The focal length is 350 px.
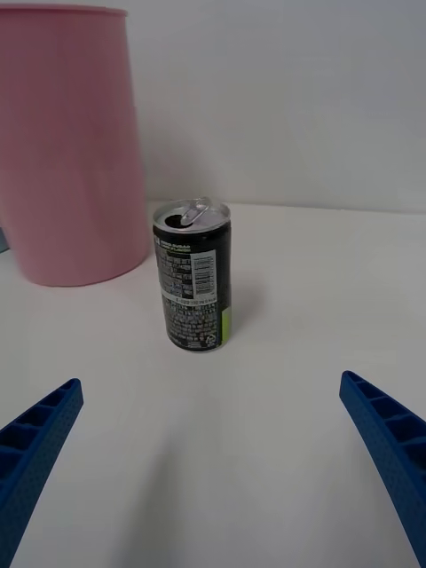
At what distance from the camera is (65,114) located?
0.27 meters

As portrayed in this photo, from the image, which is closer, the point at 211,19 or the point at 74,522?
the point at 74,522

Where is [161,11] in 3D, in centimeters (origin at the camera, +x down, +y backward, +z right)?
(-31.6, -39.6, -5.4)

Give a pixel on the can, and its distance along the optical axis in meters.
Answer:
[193,274], 0.226 meters

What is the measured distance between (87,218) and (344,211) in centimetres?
33.9

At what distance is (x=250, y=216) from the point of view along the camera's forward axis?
474mm

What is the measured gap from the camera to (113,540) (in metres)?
0.17

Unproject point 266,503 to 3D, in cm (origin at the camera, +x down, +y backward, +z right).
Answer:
(11.0, -17.5, 2.9)

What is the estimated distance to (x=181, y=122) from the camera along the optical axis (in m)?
0.46

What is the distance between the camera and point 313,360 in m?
0.26

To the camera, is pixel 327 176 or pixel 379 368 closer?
pixel 379 368

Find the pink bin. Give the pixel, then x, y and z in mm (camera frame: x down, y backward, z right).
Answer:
(71, 141), at (-116, -277, -110)

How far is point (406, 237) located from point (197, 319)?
0.30 metres

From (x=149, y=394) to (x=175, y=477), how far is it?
0.197 feet

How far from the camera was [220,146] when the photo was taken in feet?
1.54

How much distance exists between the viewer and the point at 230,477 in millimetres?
187

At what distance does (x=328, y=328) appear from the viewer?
11.14 inches

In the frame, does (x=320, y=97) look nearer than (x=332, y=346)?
No

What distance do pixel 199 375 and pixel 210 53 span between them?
1.237 feet
